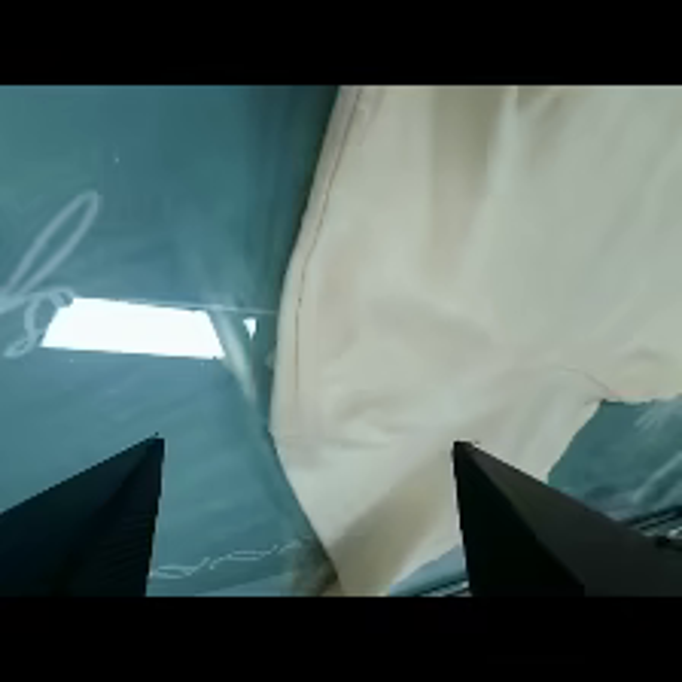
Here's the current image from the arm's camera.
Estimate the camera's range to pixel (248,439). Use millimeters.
about 266 millimeters

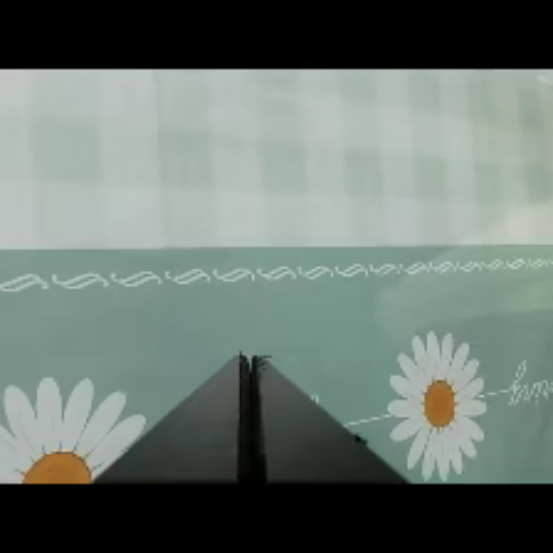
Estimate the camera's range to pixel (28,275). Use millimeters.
about 329 millimeters

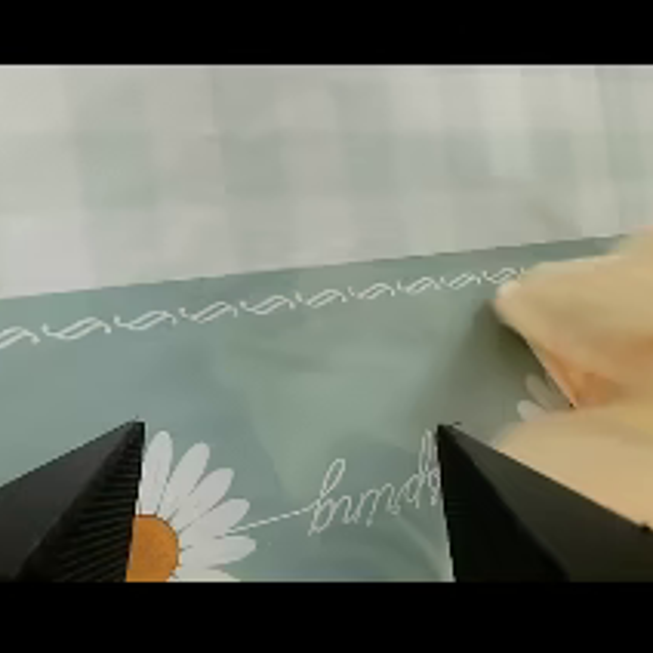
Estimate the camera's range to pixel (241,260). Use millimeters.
about 397 millimeters

